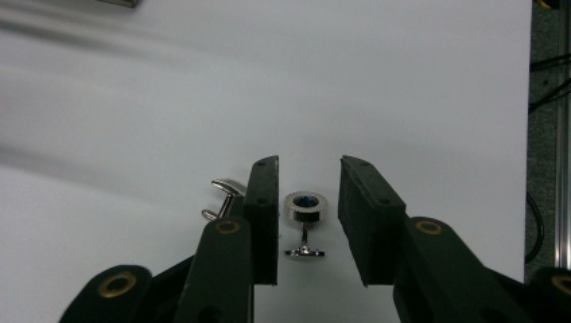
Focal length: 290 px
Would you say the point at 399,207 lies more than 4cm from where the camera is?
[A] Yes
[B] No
A
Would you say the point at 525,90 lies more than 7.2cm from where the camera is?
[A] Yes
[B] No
A
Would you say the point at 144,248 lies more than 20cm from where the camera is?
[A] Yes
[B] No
B
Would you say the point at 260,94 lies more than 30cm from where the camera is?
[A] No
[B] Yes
A
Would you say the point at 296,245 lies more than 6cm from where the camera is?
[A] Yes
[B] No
A
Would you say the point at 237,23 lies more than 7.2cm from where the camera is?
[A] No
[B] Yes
B
